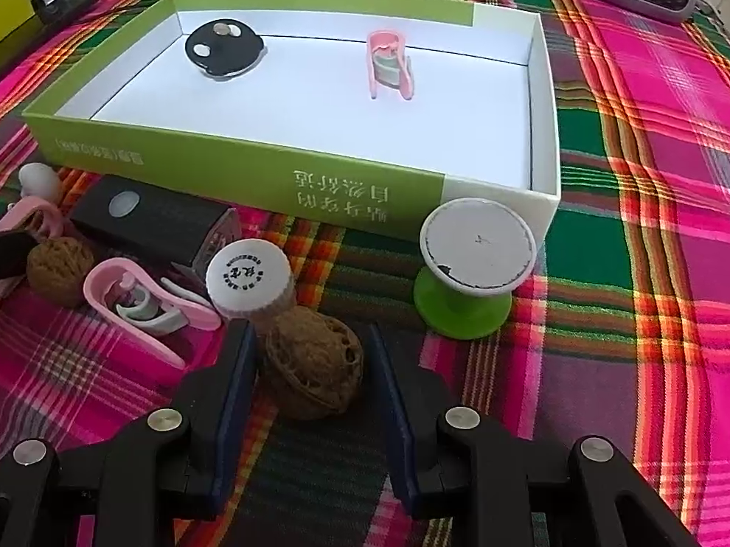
If the robot turns its camera a little to the left, does the white-capped jar move toward the middle of the view?
A. yes
B. no
Answer: A
Between saying the white-capped jar is on the photo's right and saying it is on the photo's left, which is accurate, the second or the first?
A. the first
B. the second
Answer: B
If a horizontal line sweeps down the photo from its top edge, which would it touch first, the white-capped jar or the walnut?
A. the white-capped jar
B. the walnut
Answer: A
Which of the walnut or the white-capped jar would a wiper moving upward from the image's bottom border reach sooner?
A. the white-capped jar
B. the walnut
Answer: B
